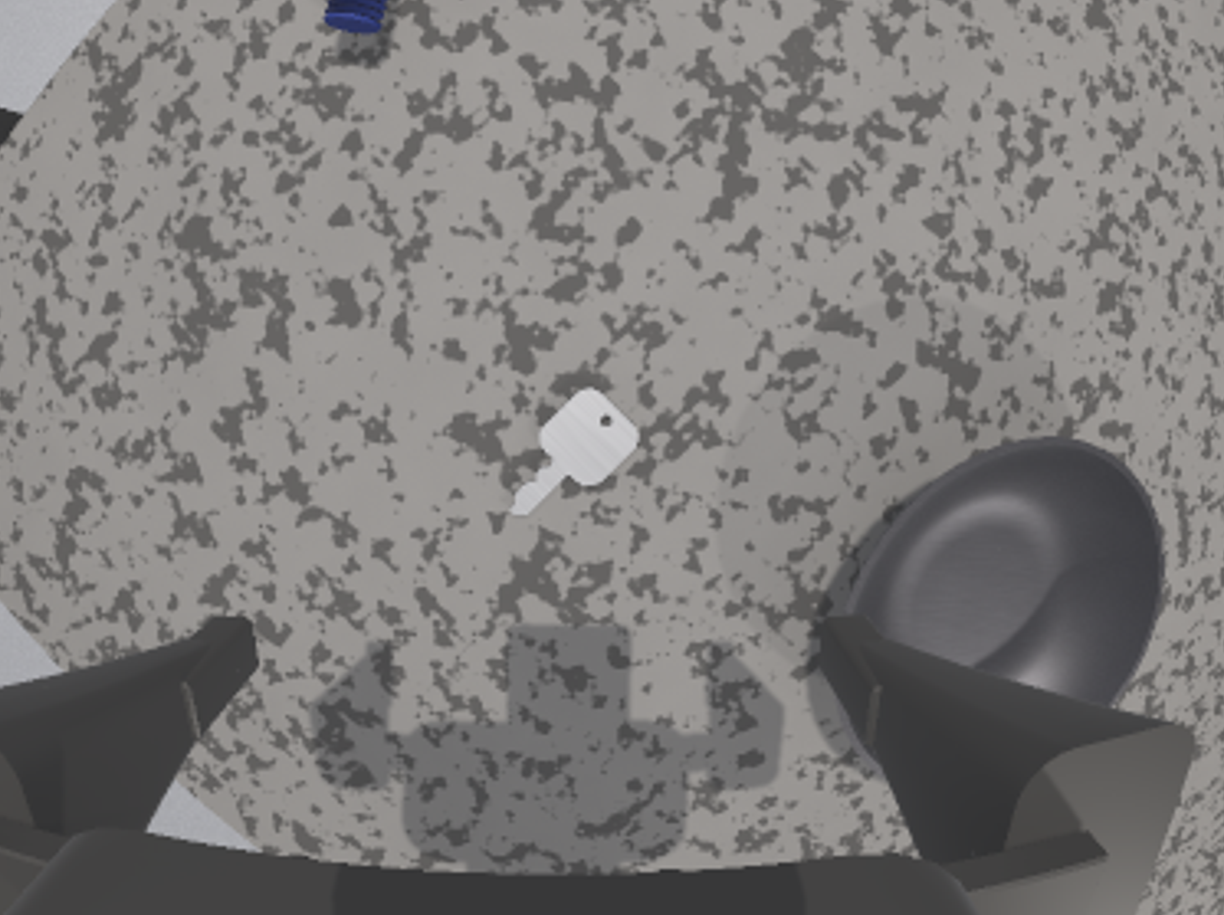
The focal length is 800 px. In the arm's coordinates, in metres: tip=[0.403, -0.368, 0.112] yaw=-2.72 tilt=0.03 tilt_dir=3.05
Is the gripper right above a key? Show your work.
Key: pixel (579, 447)
Where the gripper would land: (545, 478)
Offset right in the picture ≈ 0.011 m
Offset up in the picture ≈ 0.010 m
Picture right, in the arm's axes = (cos(yaw), sin(yaw)) = (cos(-2.72), sin(-2.72)) = (-0.912, -0.409)
Picture up, in the arm's axes = (-sin(yaw), cos(yaw)) = (0.409, -0.912)
Move = offset right * picture right + offset up * picture up = 0.011 * (-0.912, -0.409) + 0.010 * (0.409, -0.912) = (-0.006, -0.014) m
Target = tip + move = (0.403, -0.368) + (-0.006, -0.014) = (0.397, -0.382) m
Length of the move = sqrt((-0.006)^2 + (-0.014)^2) = 0.015 m
Lined up (within 0.02 m)? 0.015 < 0.02, so yes
